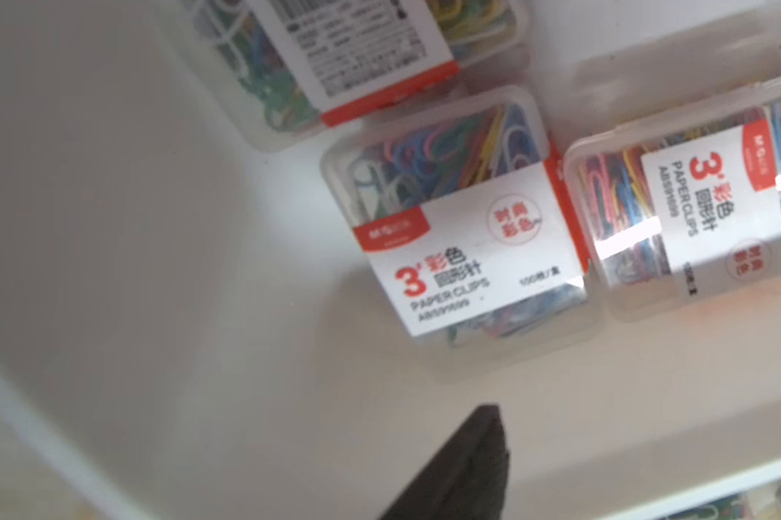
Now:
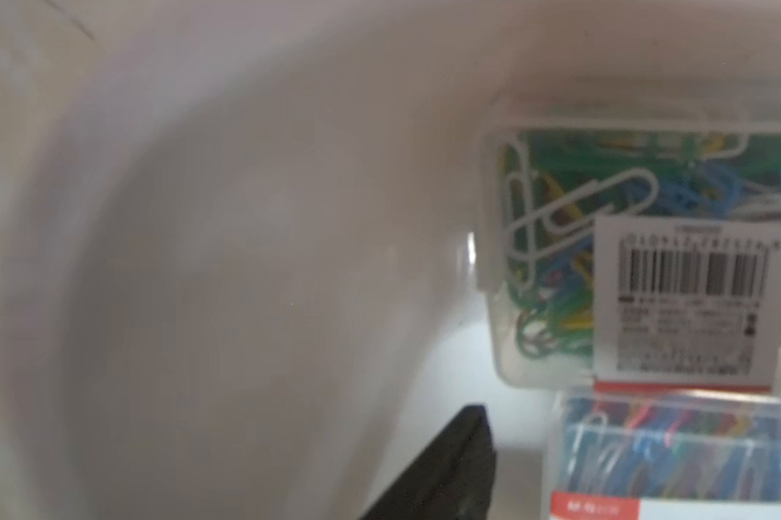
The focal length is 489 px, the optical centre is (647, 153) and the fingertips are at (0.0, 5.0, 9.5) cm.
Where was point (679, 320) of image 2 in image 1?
[344, 28]
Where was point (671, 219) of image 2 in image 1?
out of view
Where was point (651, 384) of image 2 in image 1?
[364, 99]
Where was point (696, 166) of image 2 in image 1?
out of view
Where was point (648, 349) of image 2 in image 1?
[338, 66]
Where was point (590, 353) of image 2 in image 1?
[301, 90]
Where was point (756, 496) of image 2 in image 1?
[509, 166]
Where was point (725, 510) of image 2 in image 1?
[491, 188]
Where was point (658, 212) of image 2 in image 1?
out of view
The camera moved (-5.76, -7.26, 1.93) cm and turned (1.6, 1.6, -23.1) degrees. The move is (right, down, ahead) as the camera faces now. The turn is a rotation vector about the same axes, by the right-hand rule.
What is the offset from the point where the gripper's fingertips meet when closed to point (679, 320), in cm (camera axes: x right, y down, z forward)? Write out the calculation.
In image 1: (344, 28)
Lens distortion: small
Without the rotation = (344, 28) rotated by (-1.6, -1.6, 23.1) degrees = (400, -72)
Shift in y = -72 - 320 = -392 px
Pixels from centre = -72 - 153 = -225 px
Depth = (focal length · move down - pixels from centre · move ahead) / shift = (489 · (-7.26) - (-225) · 1.93) / (-392) = (-3550.14 - (-434.25)) / (-392) = -3115.89 / (-392) = 7.9 cm
Right of the camera ≈ 0.5 cm
Down from the camera ≈ 2.5 cm
Offset = (right, down, depth) - fingertips = (0.5, 2.5, 7.9) - (0.0, 5.0, 9.5) = (0.5, -2.5, -1.6) cm
If I closed now, would that point be between the fingertips? no
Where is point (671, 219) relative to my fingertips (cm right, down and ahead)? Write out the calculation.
In image 1: out of view, so can't triangulate
Depth ≈ 8.0 cm
Right of the camera = (x - centre x) · depth / focal length = (671 - 647) · 8.0 / 489 = 0.4 cm
Down from the camera = (y - centre y) · depth / focal length = (219 - 153) · 8.0 / 489 = 1.1 cm
Offset = (right, down, depth) - fingertips = (0.4, 1.1, 8.0) - (0.0, 5.0, 9.5) = (0.4, -3.9, -1.5) cm
If I closed now, would that point be between the fingertips? no
